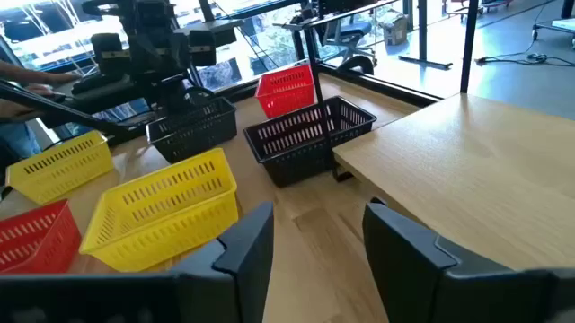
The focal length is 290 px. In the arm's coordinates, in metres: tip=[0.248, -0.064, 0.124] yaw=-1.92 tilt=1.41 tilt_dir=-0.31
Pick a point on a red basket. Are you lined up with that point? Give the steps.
Red basket: at (39, 255)
Spot straight below the gripper: below the picture
Error right in the picture ≈ -0.287 m
Error up in the picture ≈ 0.115 m
Picture right, in the arm's axes = (cos(yaw), sin(yaw)) = (cos(-1.92), sin(-1.92)) = (-0.342, -0.940)
Picture up, in the arm's axes = (-sin(yaw), cos(yaw)) = (0.940, -0.342)
Move = error right · picture right + error up · picture up = -0.287 · (-0.342, -0.940) + 0.115 · (0.940, -0.342) = (0.206, 0.230) m
New position = tip + move = (0.248, -0.064) + (0.206, 0.230) = (0.454, 0.166) m
Distance to move = √(0.206² + 0.230²) = 0.309 m
Lined up (within 0.02 m)? 0.309 ≥ 0.02, so no
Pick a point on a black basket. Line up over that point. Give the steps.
Black basket: at (184, 134)
Spot straight below the gripper: below the picture
Error right in the picture ≈ -0.208 m
Error up in the picture ≈ 0.347 m
Picture right, in the arm's axes = (cos(yaw), sin(yaw)) = (cos(-1.92), sin(-1.92)) = (-0.342, -0.940)
Picture up, in the arm's axes = (-sin(yaw), cos(yaw)) = (0.940, -0.342)
Move = error right · picture right + error up · picture up = -0.208 · (-0.342, -0.940) + 0.347 · (0.940, -0.342) = (0.397, 0.077) m
New position = tip + move = (0.248, -0.064) + (0.397, 0.077) = (0.645, 0.013) m
Distance to move = √(0.397² + 0.077²) = 0.404 m
Lined up to begin with (within 0.02 m)? 0.404 ≥ 0.02, so no
